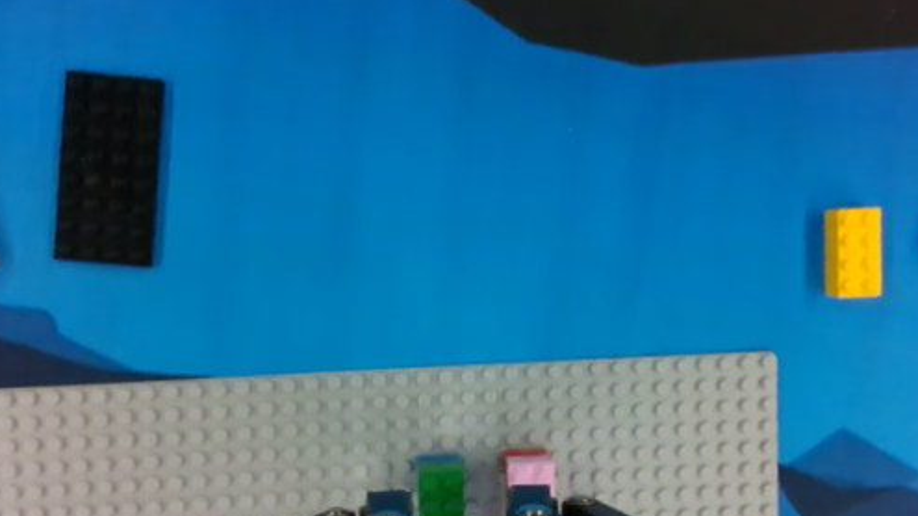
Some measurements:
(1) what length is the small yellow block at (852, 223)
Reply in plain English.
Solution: In real life, the small yellow block at (852, 223) is about 1.3 inches long.
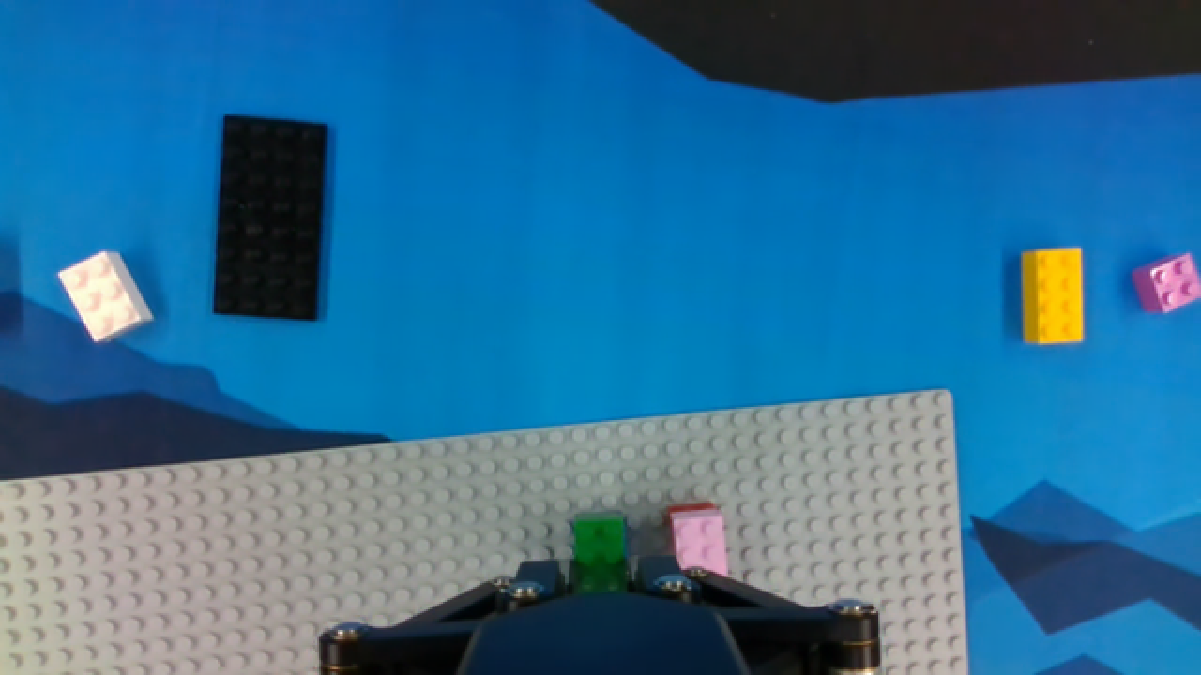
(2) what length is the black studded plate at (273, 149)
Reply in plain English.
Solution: In real life, the black studded plate at (273, 149) is about 2.5 inches long.
